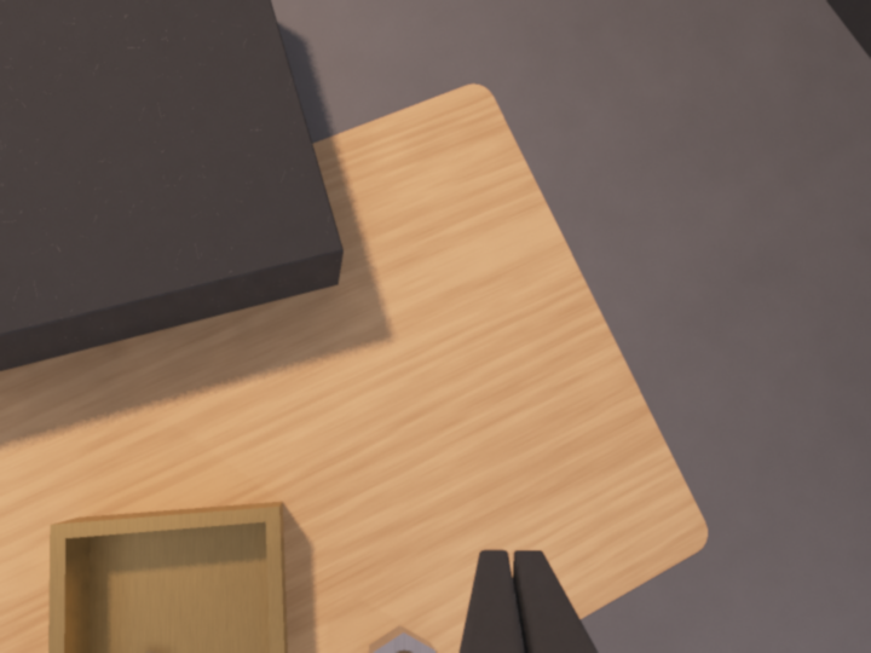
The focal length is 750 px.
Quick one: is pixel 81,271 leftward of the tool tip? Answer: Yes.
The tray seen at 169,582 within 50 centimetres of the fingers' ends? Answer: Yes.
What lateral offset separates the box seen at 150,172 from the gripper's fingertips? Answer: For the box seen at 150,172: 5.5 inches to the left.
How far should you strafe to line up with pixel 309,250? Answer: About 2.7 inches to the left, I think.
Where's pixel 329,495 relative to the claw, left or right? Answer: Going by the photo, left.
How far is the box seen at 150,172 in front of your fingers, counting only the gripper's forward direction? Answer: 9.9 inches more.
